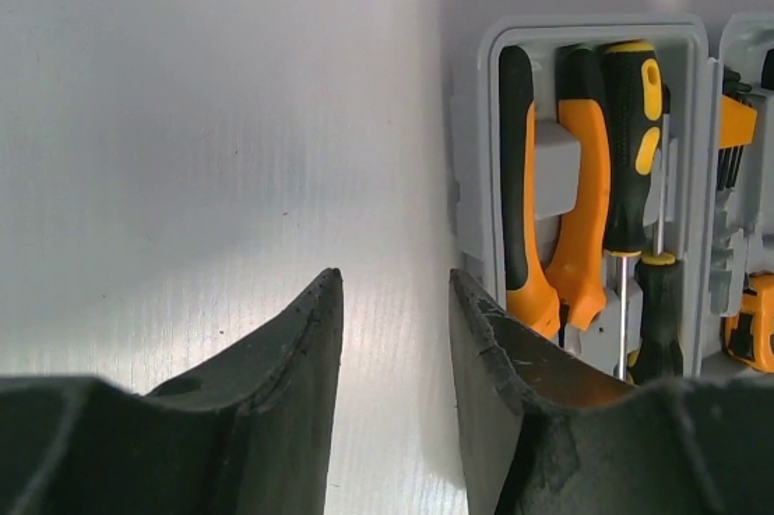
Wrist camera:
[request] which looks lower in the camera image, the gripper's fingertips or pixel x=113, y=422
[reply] pixel x=113, y=422
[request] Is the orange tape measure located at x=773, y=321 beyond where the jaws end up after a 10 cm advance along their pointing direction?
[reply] no
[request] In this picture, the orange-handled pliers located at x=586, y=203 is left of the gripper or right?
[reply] right
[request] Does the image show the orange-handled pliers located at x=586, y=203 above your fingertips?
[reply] yes
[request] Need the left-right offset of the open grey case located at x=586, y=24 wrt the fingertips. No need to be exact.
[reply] 7 cm to the right
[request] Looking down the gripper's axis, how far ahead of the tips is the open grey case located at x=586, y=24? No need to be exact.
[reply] 9 cm
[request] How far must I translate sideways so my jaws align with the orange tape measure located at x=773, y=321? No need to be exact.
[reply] 20 cm to the right
